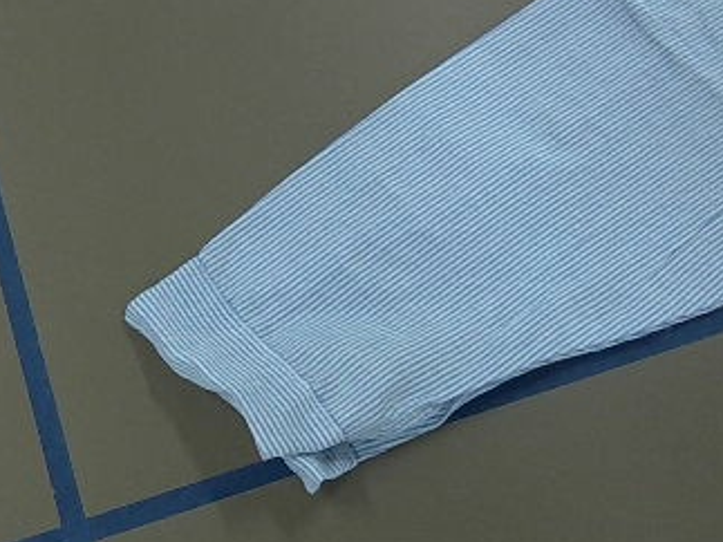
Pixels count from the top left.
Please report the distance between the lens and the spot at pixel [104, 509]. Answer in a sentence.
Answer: The spot at pixel [104, 509] appears at a camera distance of 42.4 cm.
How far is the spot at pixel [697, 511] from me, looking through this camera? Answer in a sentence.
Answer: The range from the camera to the spot at pixel [697, 511] is 44.0 cm.
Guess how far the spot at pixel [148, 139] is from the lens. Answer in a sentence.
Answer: The spot at pixel [148, 139] has a depth from the camera of 47.5 cm.
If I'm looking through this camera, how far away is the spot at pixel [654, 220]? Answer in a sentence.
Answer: Looking through the camera, the spot at pixel [654, 220] is about 47.9 cm away.
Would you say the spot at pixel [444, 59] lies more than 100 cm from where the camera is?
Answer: No.
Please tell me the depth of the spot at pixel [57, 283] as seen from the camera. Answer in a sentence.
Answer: The range from the camera to the spot at pixel [57, 283] is 45.2 cm.
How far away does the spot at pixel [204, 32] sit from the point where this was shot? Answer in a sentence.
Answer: Relative to the camera, the spot at pixel [204, 32] sits at a depth of 49.4 cm.
